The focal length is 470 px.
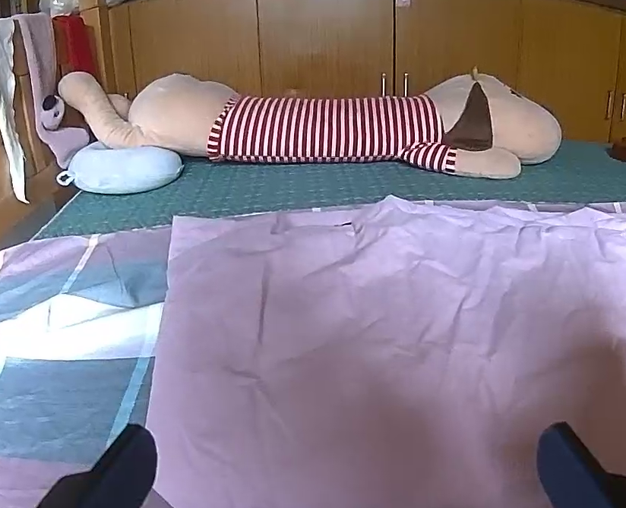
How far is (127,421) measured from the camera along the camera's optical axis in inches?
16.43

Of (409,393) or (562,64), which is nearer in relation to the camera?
(409,393)

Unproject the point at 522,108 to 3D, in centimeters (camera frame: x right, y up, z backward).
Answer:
(48.8, 35.5, -99.5)

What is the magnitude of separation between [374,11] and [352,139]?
455 millimetres

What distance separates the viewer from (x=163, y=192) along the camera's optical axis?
100.5cm

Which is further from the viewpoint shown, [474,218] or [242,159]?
[242,159]

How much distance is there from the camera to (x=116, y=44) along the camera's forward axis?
1218mm

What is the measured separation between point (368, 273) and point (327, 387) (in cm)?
10.7

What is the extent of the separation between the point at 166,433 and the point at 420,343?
0.633ft

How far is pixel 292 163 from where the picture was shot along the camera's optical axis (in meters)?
1.104

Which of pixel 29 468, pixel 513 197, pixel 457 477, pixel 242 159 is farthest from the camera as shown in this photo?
pixel 242 159

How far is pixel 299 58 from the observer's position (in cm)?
125.9

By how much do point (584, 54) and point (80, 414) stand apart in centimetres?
157.1

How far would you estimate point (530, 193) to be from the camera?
0.903 m

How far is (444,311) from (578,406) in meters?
0.122

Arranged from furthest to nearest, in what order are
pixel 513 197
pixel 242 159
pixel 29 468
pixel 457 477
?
pixel 242 159 → pixel 513 197 → pixel 29 468 → pixel 457 477

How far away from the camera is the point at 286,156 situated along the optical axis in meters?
1.074

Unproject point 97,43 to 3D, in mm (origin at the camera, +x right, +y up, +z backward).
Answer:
(-625, 615, -1151)

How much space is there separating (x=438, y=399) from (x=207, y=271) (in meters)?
0.228

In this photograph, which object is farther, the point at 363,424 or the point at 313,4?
the point at 313,4

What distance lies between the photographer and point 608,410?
0.865 ft

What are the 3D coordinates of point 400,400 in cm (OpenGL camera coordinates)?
(5.7, -9.5, -29.0)

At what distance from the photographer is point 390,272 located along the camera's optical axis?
37.3cm
